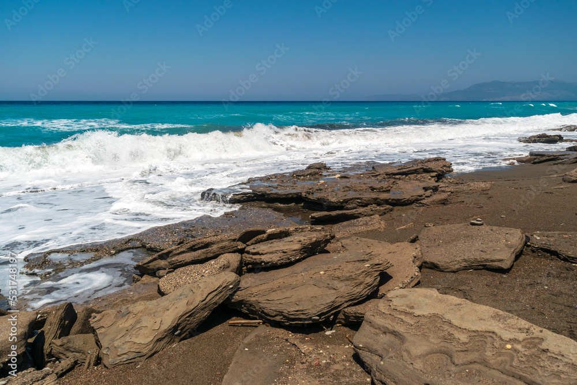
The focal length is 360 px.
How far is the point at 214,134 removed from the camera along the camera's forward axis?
787 inches

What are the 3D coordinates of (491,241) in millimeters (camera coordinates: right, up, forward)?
(2521, -610, 4461)

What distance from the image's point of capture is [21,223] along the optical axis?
24.6ft

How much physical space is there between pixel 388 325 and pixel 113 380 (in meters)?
2.26

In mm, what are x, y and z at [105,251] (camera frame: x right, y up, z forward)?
(-2964, -965, 5824)

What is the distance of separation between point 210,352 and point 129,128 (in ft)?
79.1

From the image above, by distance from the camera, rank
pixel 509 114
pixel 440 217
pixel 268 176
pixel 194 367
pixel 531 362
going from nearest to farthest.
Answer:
1. pixel 531 362
2. pixel 194 367
3. pixel 440 217
4. pixel 268 176
5. pixel 509 114

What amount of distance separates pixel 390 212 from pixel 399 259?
300cm

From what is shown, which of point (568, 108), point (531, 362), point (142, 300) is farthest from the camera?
point (568, 108)

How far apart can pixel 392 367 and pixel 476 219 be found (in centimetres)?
426

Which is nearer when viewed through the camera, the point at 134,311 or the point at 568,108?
the point at 134,311

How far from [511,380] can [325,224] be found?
4753mm

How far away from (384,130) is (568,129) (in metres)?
12.2

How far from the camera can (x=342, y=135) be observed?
24.4m

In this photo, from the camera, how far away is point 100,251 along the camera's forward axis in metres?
5.82

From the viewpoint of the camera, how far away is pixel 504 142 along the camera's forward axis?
771 inches

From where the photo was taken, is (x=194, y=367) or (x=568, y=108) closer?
(x=194, y=367)

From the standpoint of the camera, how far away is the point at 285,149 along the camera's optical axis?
20438mm

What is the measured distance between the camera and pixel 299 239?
4328 millimetres

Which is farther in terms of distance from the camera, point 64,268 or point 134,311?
point 64,268

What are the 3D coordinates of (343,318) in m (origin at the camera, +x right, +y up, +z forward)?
(0.51, -1.17, 3.33)

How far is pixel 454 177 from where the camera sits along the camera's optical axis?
33.9 feet

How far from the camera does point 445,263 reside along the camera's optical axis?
167 inches
